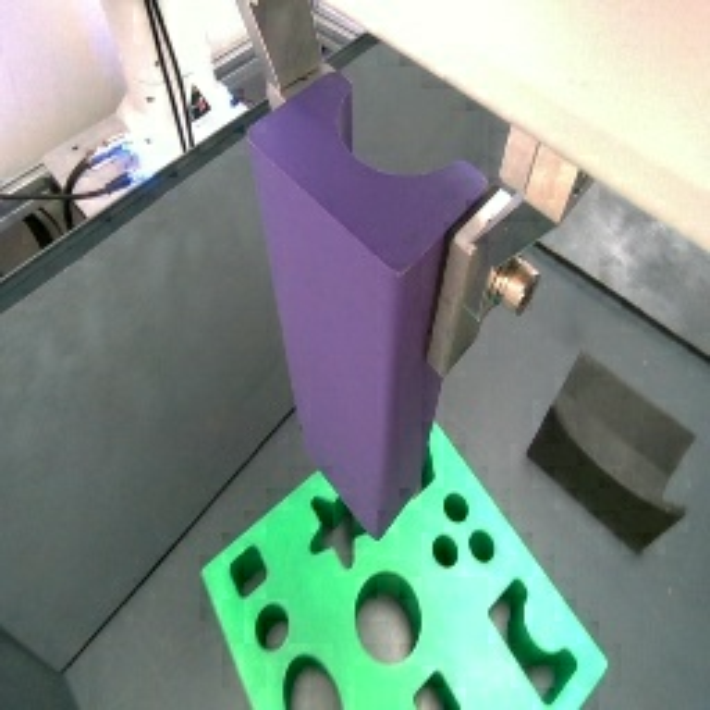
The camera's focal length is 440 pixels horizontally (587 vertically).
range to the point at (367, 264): 11.3 cm.
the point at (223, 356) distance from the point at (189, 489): 10.2 cm.
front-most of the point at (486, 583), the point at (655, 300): The point at (486, 583).
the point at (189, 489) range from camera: 41.9 cm.
